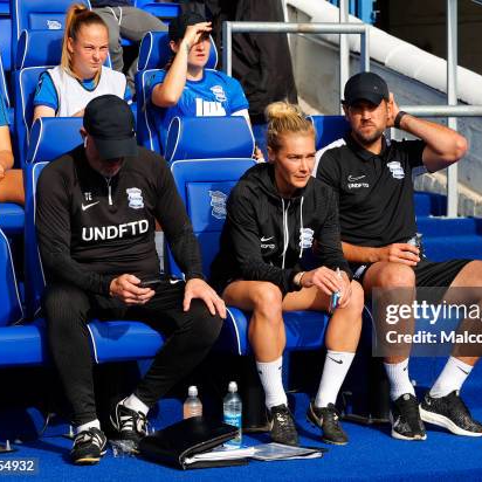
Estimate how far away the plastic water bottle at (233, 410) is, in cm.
1015.6
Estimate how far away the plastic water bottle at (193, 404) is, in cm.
1021.1
